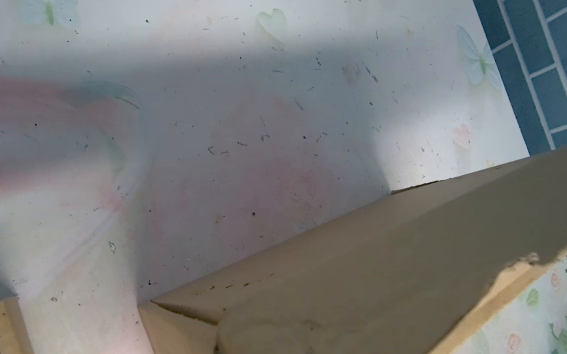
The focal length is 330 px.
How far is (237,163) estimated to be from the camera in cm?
29.6

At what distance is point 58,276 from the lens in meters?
0.205

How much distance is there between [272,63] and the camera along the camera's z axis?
1.125ft

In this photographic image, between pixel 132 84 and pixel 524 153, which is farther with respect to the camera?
pixel 524 153

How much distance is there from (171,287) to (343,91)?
26.6cm

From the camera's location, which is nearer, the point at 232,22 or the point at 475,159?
the point at 232,22

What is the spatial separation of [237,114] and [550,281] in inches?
21.48

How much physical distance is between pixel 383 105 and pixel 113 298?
1.135 feet

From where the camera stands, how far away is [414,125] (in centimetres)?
43.7

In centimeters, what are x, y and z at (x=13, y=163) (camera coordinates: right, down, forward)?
(-18.1, -0.9, 20.9)

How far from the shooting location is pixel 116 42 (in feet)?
0.871

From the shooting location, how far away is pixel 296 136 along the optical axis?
337 millimetres

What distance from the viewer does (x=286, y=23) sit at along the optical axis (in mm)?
365

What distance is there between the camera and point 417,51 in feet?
1.556

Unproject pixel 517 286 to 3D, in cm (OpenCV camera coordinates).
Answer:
(8.3, 3.7, 12.1)

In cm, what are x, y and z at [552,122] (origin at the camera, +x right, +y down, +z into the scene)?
(44.1, -7.8, 60.2)

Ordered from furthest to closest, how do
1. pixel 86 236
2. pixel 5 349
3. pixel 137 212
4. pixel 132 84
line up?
pixel 132 84 > pixel 137 212 > pixel 86 236 > pixel 5 349

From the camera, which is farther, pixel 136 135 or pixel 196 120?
pixel 196 120

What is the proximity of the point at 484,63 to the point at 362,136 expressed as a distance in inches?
11.99

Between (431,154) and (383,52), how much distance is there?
0.436 feet

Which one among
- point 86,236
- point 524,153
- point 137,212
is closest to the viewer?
point 86,236

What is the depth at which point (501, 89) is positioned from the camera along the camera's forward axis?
57.2 centimetres

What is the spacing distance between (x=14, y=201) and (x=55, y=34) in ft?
0.393
